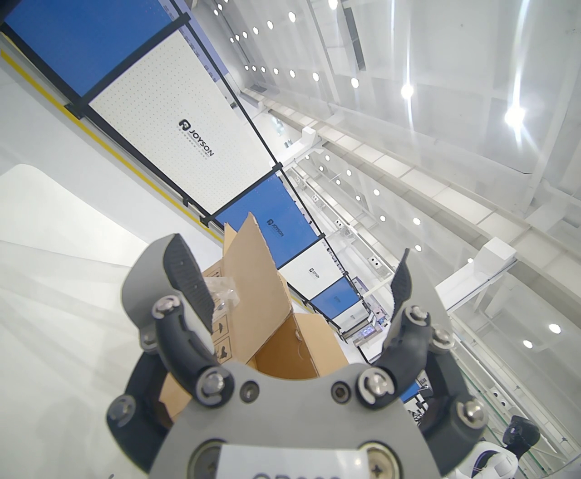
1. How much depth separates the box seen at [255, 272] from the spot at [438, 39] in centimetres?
373 centimetres
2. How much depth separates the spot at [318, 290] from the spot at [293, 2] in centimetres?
121 centimetres
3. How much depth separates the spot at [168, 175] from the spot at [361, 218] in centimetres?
624 centimetres
